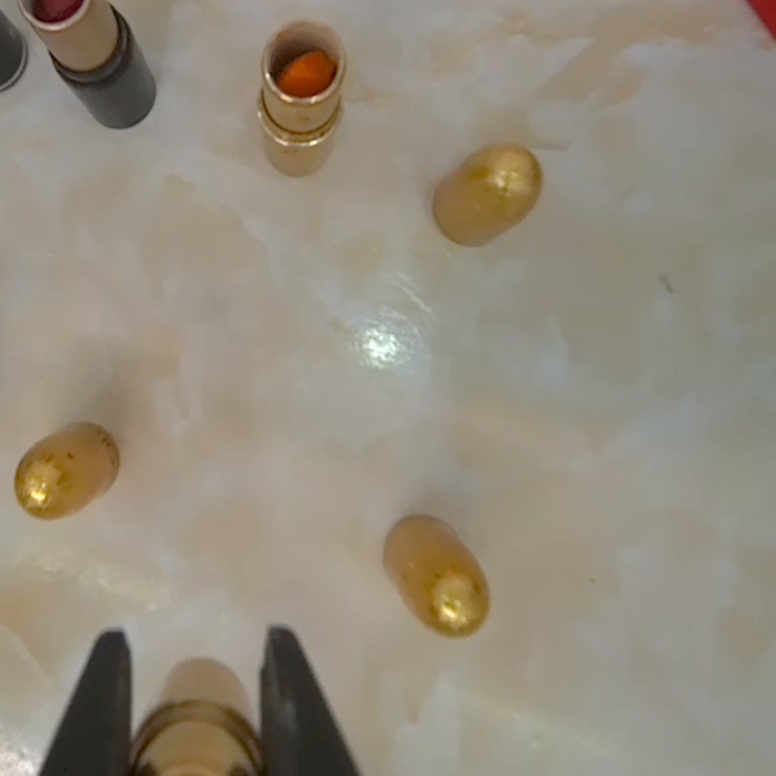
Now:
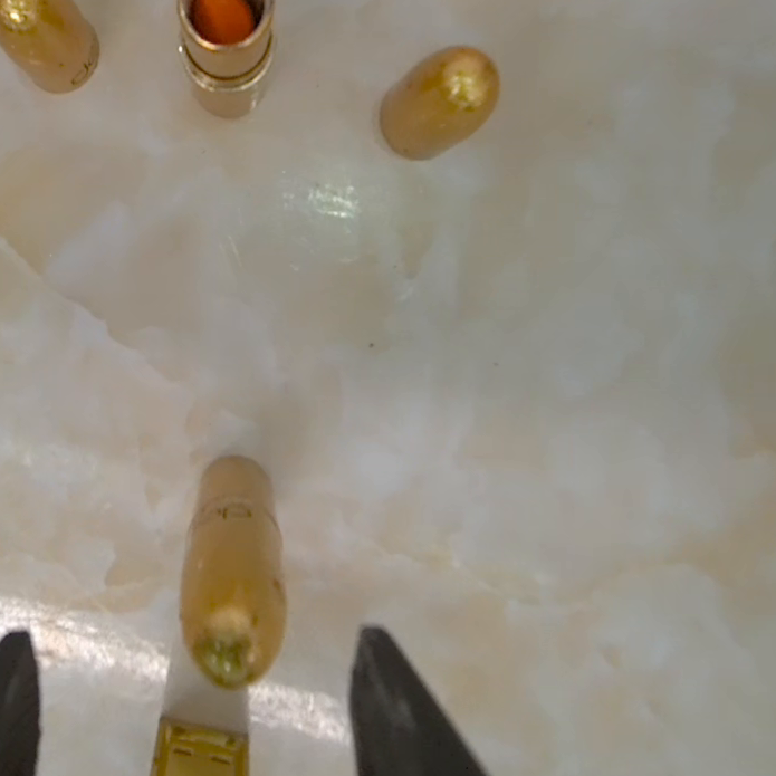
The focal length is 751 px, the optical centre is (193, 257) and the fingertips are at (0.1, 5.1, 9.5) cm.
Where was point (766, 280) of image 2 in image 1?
out of view
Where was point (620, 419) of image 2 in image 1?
out of view
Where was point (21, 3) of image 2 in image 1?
[43, 484]
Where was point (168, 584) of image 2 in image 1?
out of view
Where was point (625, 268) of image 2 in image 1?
[632, 735]
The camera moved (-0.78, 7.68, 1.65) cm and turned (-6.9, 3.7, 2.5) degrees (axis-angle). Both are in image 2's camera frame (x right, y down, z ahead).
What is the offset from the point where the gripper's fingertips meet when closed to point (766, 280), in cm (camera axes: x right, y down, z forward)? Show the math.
Same point in image 1: out of view, so can't triangulate
Estimated depth ≈ 17.8 cm
Right of the camera = (x - centre x) · depth / focal length = (766 - 193) · 17.8 / 751 = 13.6 cm
Down from the camera = (y - centre y) · depth / focal length = (280 - 257) · 17.8 / 751 = 0.5 cm
From the fingertips = (right, down, depth) - fingertips = (13.6, 0.5, 17.8) - (0.1, 5.1, 9.5) = (13.5, -4.6, 8.3) cm
Would the fingertips close on that exact spot? no
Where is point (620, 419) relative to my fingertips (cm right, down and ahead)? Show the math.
Same point in image 1: out of view, so can't triangulate
Estimated depth ≈ 18.0 cm
Right of the camera ≈ 10.3 cm
Down from the camera ≈ 3.6 cm
From the fingertips = (right, down, depth) - fingertips = (10.3, 3.6, 18.0) - (0.1, 5.1, 9.5) = (10.2, -1.5, 8.5) cm
Would the fingertips close on that exact spot? no
